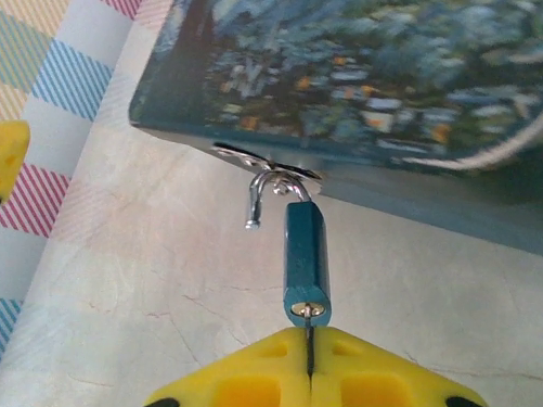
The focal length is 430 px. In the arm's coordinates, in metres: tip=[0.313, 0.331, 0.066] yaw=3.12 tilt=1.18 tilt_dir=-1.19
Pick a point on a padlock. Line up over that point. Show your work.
Padlock: pixel (307, 259)
Going straight down, the gripper lands at: (434, 376)
Gap right in the picture ≈ 0.004 m
Gap up in the picture ≈ 0.019 m
Picture right, in the arm's axes = (cos(yaw), sin(yaw)) = (cos(3.12), sin(3.12)) = (-1.000, 0.022)
Picture up, in the arm's axes = (-sin(yaw), cos(yaw)) = (-0.022, -1.000)
Move = gap right × picture right + gap up × picture up = 0.004 × (-1.000, 0.022) + 0.019 × (-0.022, -1.000) = (-0.004, -0.019) m
Target = tip + move = (0.313, 0.331) + (-0.004, -0.019) = (0.309, 0.312) m
Length of the move = √((-0.004)² + (-0.019)²) = 0.019 m
Lined up already (within 0.02 m)? 0.019 < 0.02, so yes
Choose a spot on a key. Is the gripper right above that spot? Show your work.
Key: pixel (309, 336)
Going straight down, the gripper lands at: (434, 376)
Gap right in the picture ≈ 0.007 m (measured parallel to the ground, though from here the point appears left of the landing spot)
Gap up in the picture ≈ 0.001 m
Picture right, in the arm's axes = (cos(yaw), sin(yaw)) = (cos(3.12), sin(3.12)) = (-1.000, 0.022)
Picture up, in the arm's axes = (-sin(yaw), cos(yaw)) = (-0.022, -1.000)
Move = gap right × picture right + gap up × picture up = 0.007 × (-1.000, 0.022) + 0.001 × (-0.022, -1.000) = (-0.007, -0.001) m
Target = tip + move = (0.313, 0.331) + (-0.007, -0.001) = (0.306, 0.330) m
Length of the move = √((-0.007)² + (-0.001)²) = 0.007 m
Lined up (within 0.02 m)? 0.007 < 0.02, so yes
